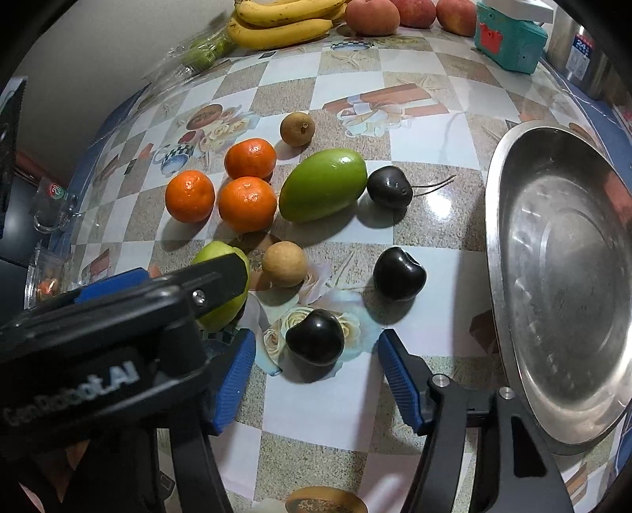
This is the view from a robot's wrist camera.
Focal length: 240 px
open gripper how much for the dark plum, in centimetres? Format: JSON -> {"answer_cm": 2.7}
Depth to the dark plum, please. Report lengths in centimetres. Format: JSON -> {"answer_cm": 11.4}
